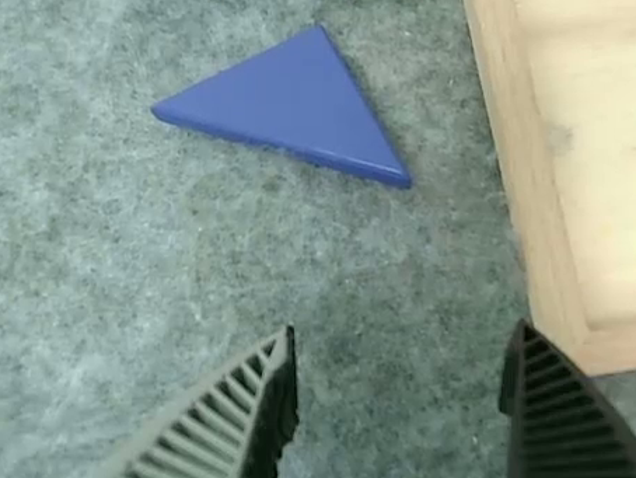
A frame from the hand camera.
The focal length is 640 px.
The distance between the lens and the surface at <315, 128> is 127 mm.
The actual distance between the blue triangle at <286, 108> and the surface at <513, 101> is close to 45 mm.
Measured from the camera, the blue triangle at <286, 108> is 128 mm away.
